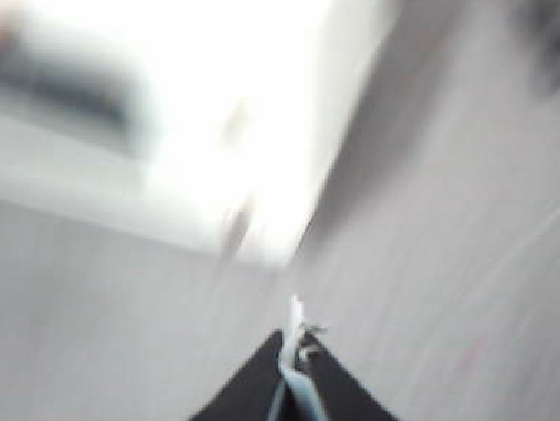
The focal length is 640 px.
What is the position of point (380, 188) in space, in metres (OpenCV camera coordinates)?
(0.077, -0.017, 0.496)

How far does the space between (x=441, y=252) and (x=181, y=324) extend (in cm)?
19.1

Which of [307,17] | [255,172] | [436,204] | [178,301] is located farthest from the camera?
[436,204]

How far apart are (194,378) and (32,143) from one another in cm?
19.8

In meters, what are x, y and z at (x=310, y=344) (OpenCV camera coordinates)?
(0.006, 0.025, 0.120)

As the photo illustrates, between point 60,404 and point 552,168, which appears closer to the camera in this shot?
point 60,404

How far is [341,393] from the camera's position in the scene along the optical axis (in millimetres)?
99

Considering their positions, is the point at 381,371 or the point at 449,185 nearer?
the point at 381,371

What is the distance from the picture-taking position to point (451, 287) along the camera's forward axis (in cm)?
44.6

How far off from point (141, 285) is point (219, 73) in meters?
0.195

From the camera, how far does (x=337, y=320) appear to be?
1.432 ft

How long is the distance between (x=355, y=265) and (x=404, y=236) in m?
0.044

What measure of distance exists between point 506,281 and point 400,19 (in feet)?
0.914

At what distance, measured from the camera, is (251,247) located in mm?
471

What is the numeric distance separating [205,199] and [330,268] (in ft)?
0.341

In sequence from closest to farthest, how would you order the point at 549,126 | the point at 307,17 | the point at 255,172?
the point at 307,17
the point at 255,172
the point at 549,126

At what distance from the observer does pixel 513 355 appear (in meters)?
0.417

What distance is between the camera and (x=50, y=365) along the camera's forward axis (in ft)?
1.401

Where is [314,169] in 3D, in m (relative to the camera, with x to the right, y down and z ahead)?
(0.022, -0.026, 0.411)

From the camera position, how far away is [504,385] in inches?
15.98

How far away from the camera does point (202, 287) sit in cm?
45.5

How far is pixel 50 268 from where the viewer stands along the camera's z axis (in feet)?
1.533

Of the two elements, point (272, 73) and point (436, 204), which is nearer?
point (272, 73)
